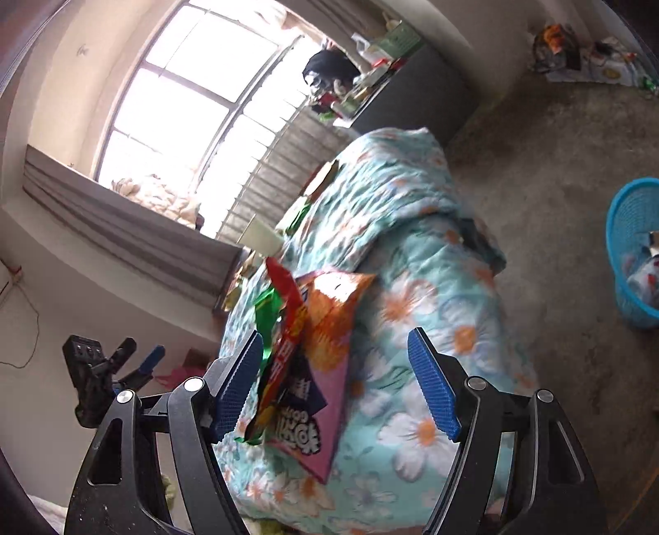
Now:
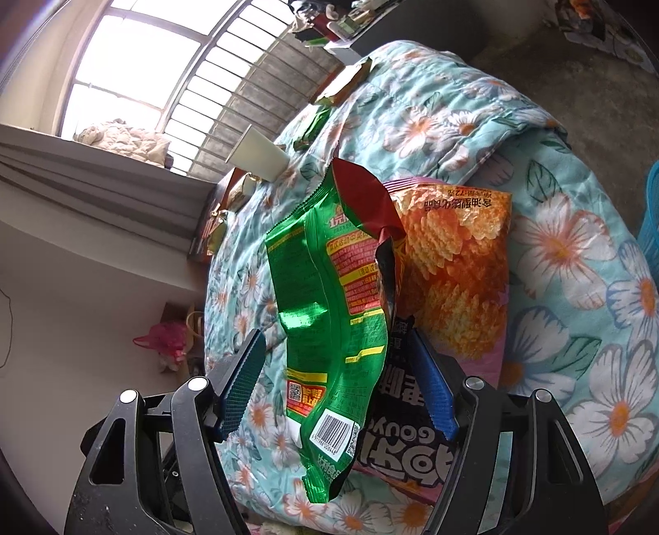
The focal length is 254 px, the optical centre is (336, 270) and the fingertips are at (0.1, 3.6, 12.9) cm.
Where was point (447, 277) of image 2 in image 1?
[319, 327]
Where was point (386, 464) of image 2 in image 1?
[288, 437]
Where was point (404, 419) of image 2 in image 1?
[296, 406]
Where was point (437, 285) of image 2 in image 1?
[315, 332]
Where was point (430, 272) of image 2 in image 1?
[315, 324]
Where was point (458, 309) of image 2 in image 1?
[320, 344]
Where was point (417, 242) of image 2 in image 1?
[314, 308]
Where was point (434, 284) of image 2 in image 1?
[315, 331]
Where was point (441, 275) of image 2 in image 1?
[318, 326]
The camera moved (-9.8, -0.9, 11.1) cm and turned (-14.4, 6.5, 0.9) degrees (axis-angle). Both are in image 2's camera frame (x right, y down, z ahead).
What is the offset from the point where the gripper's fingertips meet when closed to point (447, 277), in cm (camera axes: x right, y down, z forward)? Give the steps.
In image 1: (319, 327)
Lens distortion: small
Without the rotation = (319, 327) rotated by (14.4, -6.5, -0.9) degrees = (291, 263)
Shift in x = 291 - 447 = -156 px
Pixels from centre = 291 - 336 = -45 px
Depth = (focal length · move right - pixels from centre · move ahead) / shift = (254 · (-9.8) - (-45) · 11.1) / (-156) = (-2489.2 - (-499.5)) / (-156) = -1989.7 / (-156) = 12.8 cm
Right of the camera ≈ 6.0 cm
Down from the camera ≈ 0.3 cm
Offset = (right, down, depth) - fingertips = (6.0, 0.3, 12.8) - (0.1, 3.6, 12.9) = (5.9, -3.3, -0.1) cm
Between the fingers? no
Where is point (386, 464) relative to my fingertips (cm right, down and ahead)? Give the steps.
In image 1: (288, 437)
Lens distortion: too large to triangulate
Estimated depth ≈ 11.4 cm
Right of the camera ≈ 2.9 cm
Down from the camera ≈ 11.3 cm
Offset = (right, down, depth) - fingertips = (2.9, 11.3, 11.4) - (0.1, 3.6, 12.9) = (2.8, 7.7, -1.5) cm
Between the fingers? no
